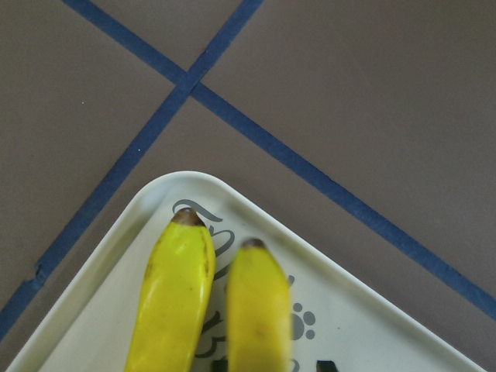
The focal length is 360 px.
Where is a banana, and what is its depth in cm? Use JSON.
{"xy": [176, 286], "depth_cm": 15.9}
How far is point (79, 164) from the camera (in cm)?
20.0
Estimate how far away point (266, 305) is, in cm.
15.6
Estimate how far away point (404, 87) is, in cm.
20.9
